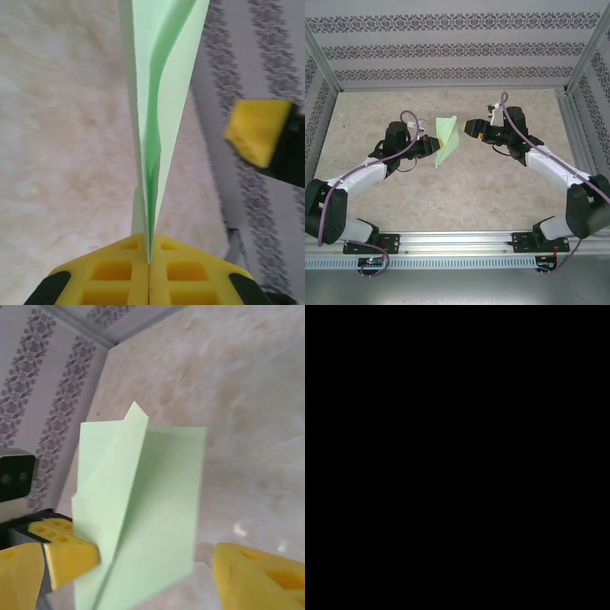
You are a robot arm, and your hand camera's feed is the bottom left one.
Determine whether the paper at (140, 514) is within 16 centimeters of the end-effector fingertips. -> Yes
